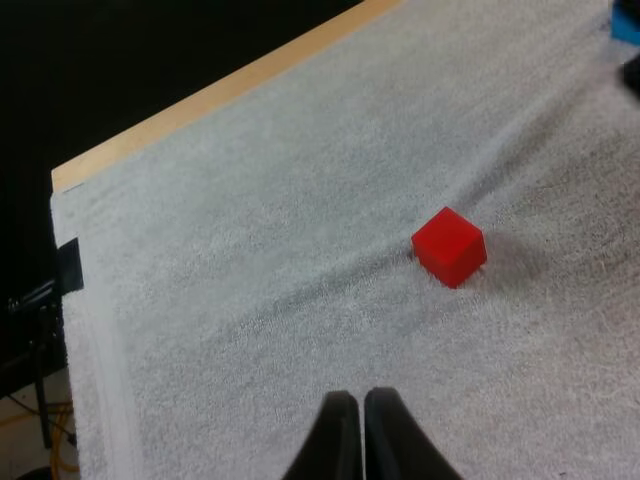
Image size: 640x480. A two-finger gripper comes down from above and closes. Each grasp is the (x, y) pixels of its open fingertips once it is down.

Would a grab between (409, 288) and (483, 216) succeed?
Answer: Yes

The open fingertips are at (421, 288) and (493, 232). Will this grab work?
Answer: Yes

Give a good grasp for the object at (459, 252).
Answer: [[404, 251], [502, 259]]

